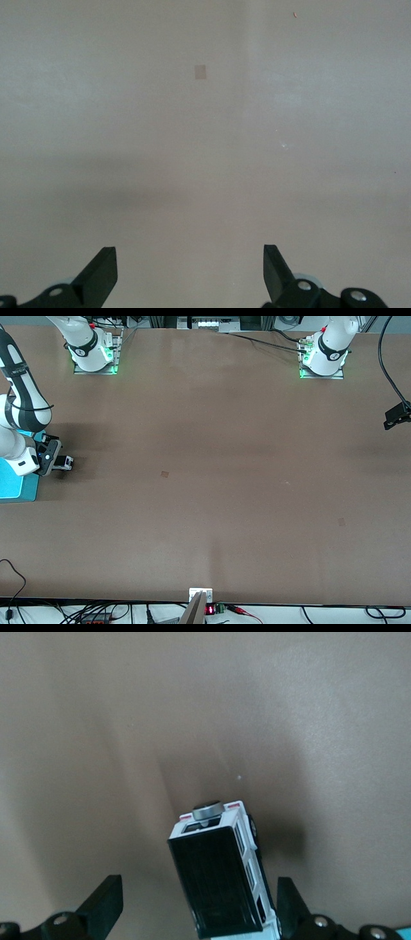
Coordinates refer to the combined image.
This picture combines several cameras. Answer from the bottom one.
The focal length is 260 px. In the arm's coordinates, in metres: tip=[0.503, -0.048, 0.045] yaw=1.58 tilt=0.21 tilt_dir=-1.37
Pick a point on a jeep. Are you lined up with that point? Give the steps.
Jeep: at (221, 886)
Spot straight below the gripper: (202, 883)
Error right in the image ≈ 0.015 m
Error up in the image ≈ 0.007 m
Image right, in the arm's axes = (cos(yaw), sin(yaw)) = (cos(1.58), sin(1.58)) = (-0.009, 1.000)
Image up, in the arm's axes = (-sin(yaw), cos(yaw)) = (-1.000, -0.009)
Move = error right · image right + error up · image up = 0.015 · (-0.009, 1.000) + 0.007 · (-1.000, -0.009) = (-0.007, 0.015) m
Goal = tip + move = (0.503, -0.048) + (-0.007, 0.015) = (0.496, -0.033) m
Length of the move = √((-0.007)² + 0.015²) = 0.017 m
Lined up (within 0.02 m)? 0.017 < 0.02, so yes
